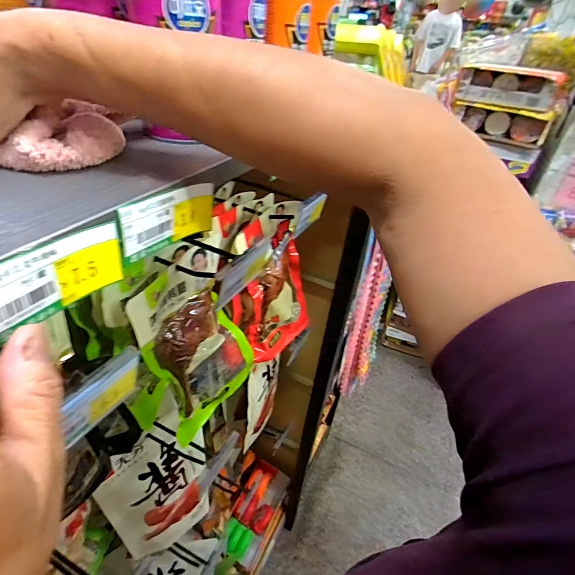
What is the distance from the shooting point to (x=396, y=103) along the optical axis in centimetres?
18.1

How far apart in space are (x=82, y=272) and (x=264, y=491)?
105.2cm

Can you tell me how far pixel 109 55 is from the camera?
0.18 metres

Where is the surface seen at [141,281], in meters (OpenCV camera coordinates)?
(-0.147, -0.006, 0.364)

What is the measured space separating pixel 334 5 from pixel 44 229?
38.8 centimetres

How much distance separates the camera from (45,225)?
0.17 meters

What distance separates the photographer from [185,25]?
0.25 meters

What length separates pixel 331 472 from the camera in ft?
4.45

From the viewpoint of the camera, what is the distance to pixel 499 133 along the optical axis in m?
1.31

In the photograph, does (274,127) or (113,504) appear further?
(113,504)

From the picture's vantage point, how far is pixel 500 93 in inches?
49.90

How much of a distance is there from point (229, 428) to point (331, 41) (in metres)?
0.68

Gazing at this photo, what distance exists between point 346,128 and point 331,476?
141.2cm

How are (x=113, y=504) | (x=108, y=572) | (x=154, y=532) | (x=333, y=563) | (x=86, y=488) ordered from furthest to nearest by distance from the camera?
(x=333, y=563), (x=108, y=572), (x=154, y=532), (x=113, y=504), (x=86, y=488)

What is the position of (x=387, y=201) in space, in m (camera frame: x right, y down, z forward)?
(0.052, -0.045, 0.189)

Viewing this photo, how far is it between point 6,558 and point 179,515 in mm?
562

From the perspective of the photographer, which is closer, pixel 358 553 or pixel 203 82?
pixel 203 82

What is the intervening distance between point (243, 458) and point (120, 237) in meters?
0.90

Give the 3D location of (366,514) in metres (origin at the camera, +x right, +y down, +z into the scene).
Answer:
(0.271, 0.775, 1.238)

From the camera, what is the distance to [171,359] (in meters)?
0.40

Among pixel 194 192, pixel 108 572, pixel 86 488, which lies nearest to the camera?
pixel 194 192

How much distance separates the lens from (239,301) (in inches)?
19.66

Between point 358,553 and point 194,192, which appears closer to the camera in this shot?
point 194,192
